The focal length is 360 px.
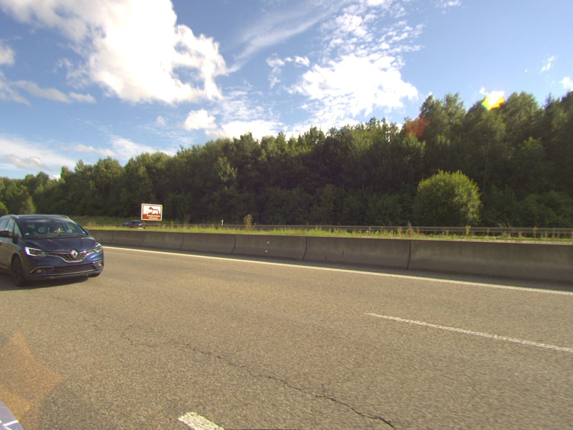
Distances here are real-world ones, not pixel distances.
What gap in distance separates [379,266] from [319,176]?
157ft

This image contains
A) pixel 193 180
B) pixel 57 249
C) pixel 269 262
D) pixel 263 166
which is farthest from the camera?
pixel 193 180

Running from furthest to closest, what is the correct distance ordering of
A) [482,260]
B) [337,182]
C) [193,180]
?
[193,180], [337,182], [482,260]

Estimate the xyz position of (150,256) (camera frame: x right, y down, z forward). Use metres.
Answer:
(-5.64, 1.66, 14.50)

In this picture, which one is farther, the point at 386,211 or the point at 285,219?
the point at 285,219

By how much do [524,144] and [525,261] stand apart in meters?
47.4

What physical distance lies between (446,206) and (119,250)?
29.6 m

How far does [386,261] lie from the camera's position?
10.4m

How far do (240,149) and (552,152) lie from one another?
48.7 metres

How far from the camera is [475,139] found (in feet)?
154

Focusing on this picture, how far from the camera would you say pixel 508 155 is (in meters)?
44.8

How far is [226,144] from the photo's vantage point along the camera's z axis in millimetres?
69410

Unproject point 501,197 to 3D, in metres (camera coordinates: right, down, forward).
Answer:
(22.92, -1.85, 39.61)

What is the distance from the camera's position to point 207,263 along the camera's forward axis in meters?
11.8

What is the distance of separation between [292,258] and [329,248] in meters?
1.41

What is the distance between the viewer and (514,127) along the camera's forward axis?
4925cm

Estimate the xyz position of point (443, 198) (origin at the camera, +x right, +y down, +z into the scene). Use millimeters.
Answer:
(15323, -1592, 35933)

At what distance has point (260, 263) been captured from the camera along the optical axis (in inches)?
459

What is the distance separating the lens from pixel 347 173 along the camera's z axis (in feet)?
178

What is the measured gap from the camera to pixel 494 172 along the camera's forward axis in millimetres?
48641

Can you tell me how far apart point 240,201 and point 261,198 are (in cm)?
362

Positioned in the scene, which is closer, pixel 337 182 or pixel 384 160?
pixel 384 160
